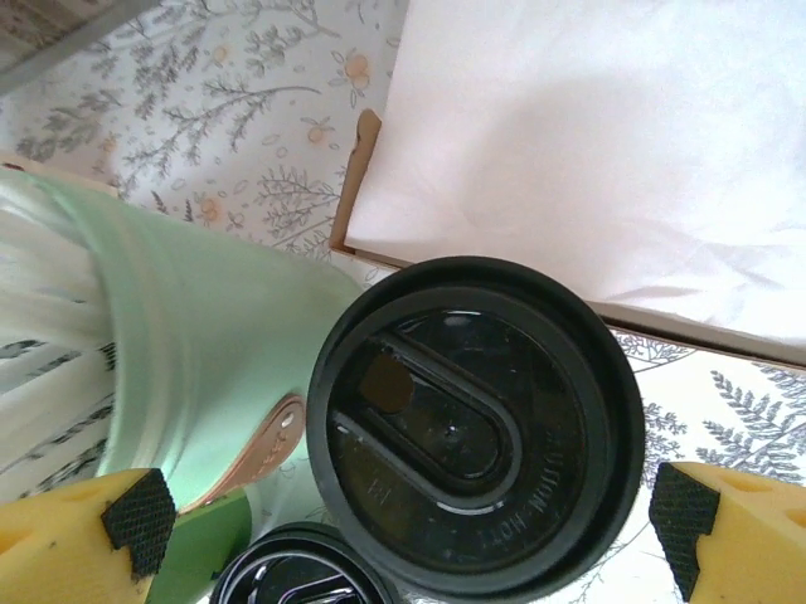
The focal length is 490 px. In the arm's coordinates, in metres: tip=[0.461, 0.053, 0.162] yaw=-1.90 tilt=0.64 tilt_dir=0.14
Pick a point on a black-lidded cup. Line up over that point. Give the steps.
Black-lidded cup: pixel (472, 422)
Going straight down, the gripper lands at: (445, 463)
Error right in the picture: about 0.007 m
Error up in the picture: about 0.010 m
Picture right, in the arm's axes = (cos(yaw), sin(yaw)) = (cos(-1.90), sin(-1.90)) = (-0.323, -0.946)
Picture up, in the arm's axes = (-sin(yaw), cos(yaw)) = (0.946, -0.323)
Move = error right * picture right + error up * picture up = 0.007 * (-0.323, -0.946) + 0.010 * (0.946, -0.323) = (0.007, -0.010) m
Target = tip + move = (0.461, 0.053) + (0.007, -0.010) = (0.468, 0.043) m
Distance to move = sqrt(0.007^2 + (-0.010)^2) = 0.012 m
Lined up already (within 0.02 m)? 0.012 < 0.02, so yes
